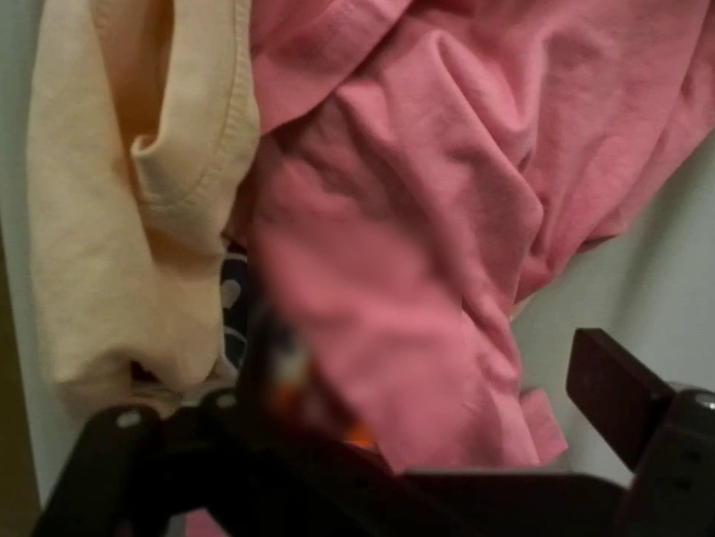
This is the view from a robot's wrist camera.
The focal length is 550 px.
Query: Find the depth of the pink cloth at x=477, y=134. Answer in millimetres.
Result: 180
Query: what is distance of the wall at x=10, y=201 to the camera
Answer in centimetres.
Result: 14.3
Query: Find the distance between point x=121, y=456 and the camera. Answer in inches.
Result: 3.7
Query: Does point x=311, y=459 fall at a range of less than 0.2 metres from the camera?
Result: yes
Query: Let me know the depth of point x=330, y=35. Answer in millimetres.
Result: 170
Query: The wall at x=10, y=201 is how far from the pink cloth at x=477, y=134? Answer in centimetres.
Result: 14.0
